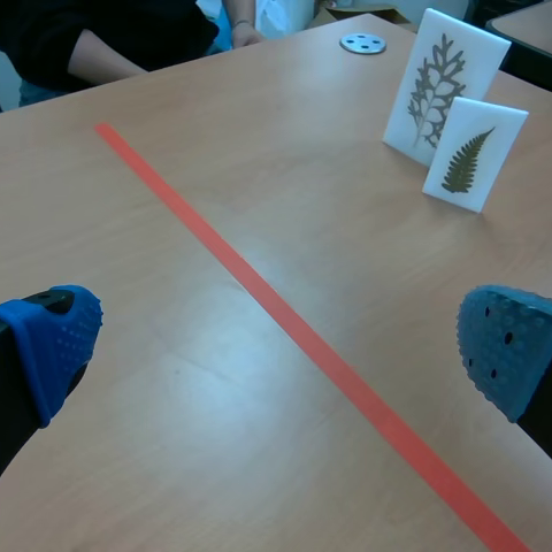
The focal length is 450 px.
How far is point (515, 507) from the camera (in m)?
0.29
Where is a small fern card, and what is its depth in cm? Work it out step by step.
Pixel: (478, 132)
Edges: (454, 203), (492, 104)
Span in the image = √((492 - 454)² + (203 - 104)²) = 106 px
Physical span ≈ 10.6 cm
Distance from the camera = focal length × physical span / span in the image = 450 × 10.6 / 106 = 45.0 cm
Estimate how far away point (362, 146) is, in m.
0.55
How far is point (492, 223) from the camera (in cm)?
46.7
